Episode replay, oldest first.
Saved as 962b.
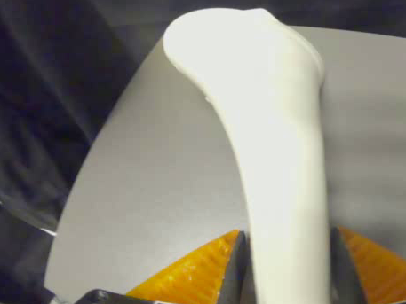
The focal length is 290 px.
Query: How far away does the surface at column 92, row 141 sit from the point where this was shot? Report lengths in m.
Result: 0.244 m
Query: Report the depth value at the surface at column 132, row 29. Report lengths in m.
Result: 0.550 m
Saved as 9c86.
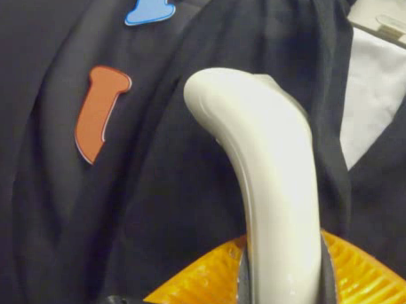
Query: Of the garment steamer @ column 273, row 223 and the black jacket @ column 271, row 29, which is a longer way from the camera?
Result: the black jacket
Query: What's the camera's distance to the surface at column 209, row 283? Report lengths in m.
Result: 0.101 m
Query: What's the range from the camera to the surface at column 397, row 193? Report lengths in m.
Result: 0.187 m
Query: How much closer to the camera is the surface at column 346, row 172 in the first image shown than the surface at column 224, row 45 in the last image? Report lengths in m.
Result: 0.068 m
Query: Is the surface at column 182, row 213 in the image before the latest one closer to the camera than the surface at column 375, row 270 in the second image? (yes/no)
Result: no
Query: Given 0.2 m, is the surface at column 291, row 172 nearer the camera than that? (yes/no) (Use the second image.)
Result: yes
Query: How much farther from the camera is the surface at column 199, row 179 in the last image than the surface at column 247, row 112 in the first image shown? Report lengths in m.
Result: 0.052 m
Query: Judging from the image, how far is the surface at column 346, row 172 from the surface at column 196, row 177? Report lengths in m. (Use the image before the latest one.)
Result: 0.097 m
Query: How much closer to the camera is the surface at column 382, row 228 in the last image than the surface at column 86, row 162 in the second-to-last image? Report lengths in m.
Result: 0.043 m
